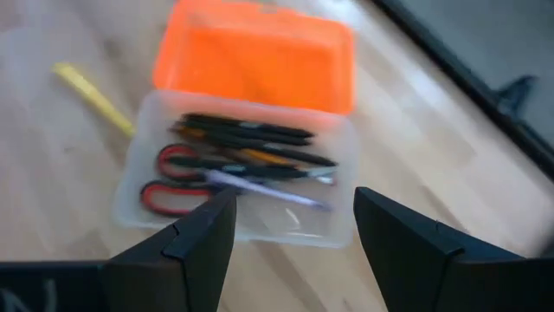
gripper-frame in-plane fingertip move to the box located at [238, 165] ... left 5 cm / down 5 cm
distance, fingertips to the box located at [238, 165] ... 18 cm
